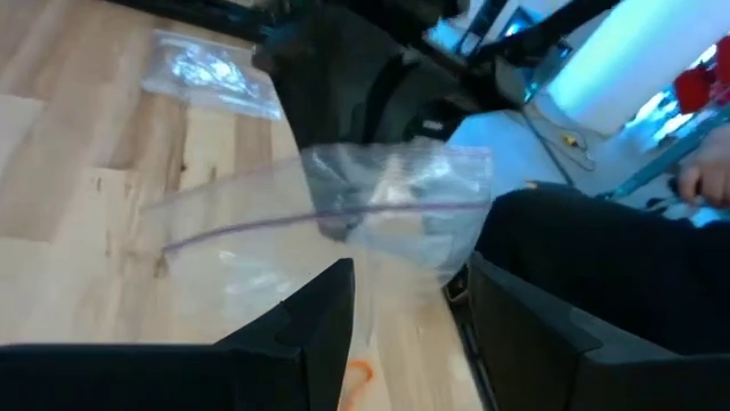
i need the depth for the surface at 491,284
Approx. 8.6 centimetres.
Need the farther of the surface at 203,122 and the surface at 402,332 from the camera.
The surface at 203,122.
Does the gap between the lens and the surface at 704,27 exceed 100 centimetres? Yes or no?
Yes.
